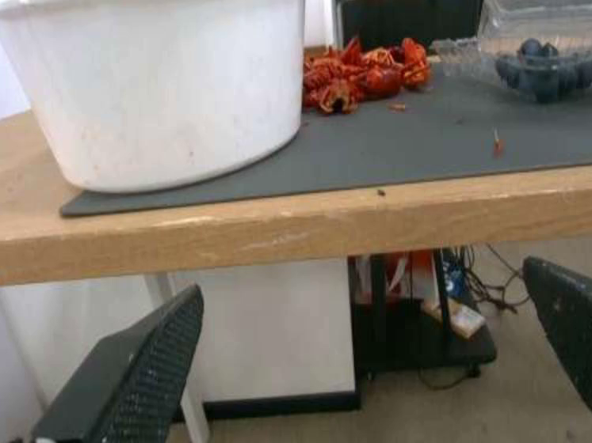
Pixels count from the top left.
Pixel (266,272) closer than 760 millimetres to the lens? Return a boolean.
=> false
Measure how far pixel (158,148) and pixel (264,437) are from each other. Answer in mm. A rough figure will do. Say it as you would aloud.
=> one thousand five millimetres
How far away from the viewer does pixel (25,393) sit? Answer in mm. A rough figure will do. Say it as you would aloud.
=> one thousand two hundred thirty-three millimetres
How much extra distance from the camera does pixel (494,422) have compared with pixel (158,148)? Answer in mm. A rough figure will do. Say it as you would aloud.
=> seven hundred seventy millimetres
From pixel (220,290), how far is pixel (25,393)? Answer in mm. A rough figure will do. Say it as you would aloud.
=> seven hundred five millimetres
Depth estimate for pixel (506,318), please. Answer in mm. A rough figure will do. Say it as you would aloud.
=> one thousand three hundred twenty-four millimetres
Need depth of pixel (220,290) from the camera. Answer in mm. A rough figure will do. Say it as you would aloud.
=> one thousand fifty-eight millimetres
In the actual world, pixel (266,272) is how far from pixel (506,318)? Answer in mm. A rough figure will do. Say it as you would aloud.
=> nine hundred four millimetres
